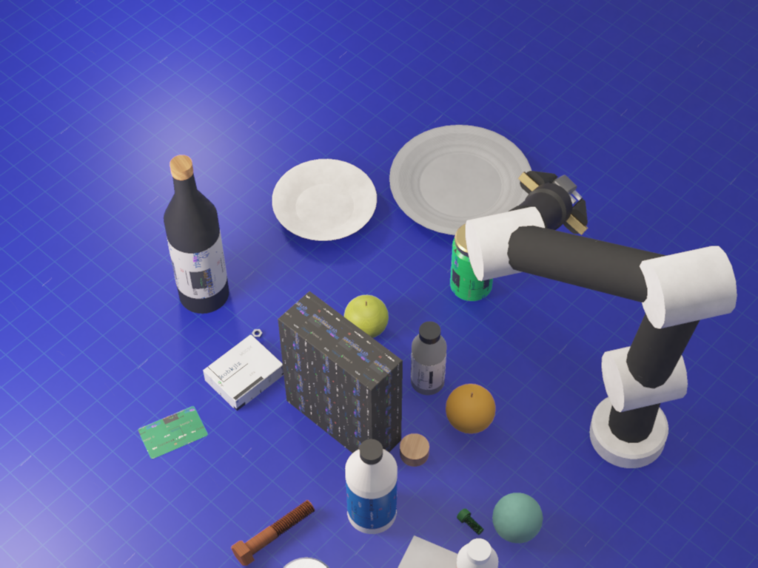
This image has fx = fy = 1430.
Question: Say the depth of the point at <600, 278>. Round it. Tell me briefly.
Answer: 6 feet from the camera.

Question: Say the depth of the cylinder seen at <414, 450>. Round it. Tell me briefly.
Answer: 7 feet from the camera.

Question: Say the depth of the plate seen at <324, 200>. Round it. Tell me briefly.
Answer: 7 feet from the camera.

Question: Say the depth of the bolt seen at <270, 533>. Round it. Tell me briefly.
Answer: 6 feet from the camera.

